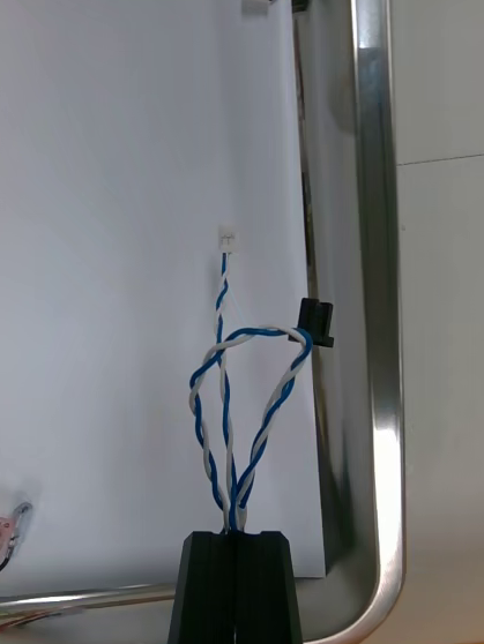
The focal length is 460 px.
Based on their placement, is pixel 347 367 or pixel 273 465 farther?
pixel 273 465

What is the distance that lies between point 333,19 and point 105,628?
0.232m

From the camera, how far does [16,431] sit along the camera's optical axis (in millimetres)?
176

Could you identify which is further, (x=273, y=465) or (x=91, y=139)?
(x=273, y=465)

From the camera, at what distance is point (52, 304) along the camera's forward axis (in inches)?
6.53

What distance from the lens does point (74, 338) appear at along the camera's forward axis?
169mm

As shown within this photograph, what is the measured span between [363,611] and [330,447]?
0.200ft

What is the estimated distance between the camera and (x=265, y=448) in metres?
0.182

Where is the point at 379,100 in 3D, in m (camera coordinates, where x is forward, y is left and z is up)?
(0.131, -0.040, 0.064)

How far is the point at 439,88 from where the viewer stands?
0.522 feet

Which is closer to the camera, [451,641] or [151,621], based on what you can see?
[151,621]

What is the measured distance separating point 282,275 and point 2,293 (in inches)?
4.01

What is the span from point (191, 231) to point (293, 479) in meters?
0.107

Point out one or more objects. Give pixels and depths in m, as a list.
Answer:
- table (458, 300): 0.177 m
- metal tray (379, 300): 0.143 m

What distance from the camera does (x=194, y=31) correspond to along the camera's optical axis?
14.9cm

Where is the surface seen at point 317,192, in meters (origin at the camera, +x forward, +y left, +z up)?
(0.161, -0.026, 0.046)

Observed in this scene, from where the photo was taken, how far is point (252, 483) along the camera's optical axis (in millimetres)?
183

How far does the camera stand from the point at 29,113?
151mm
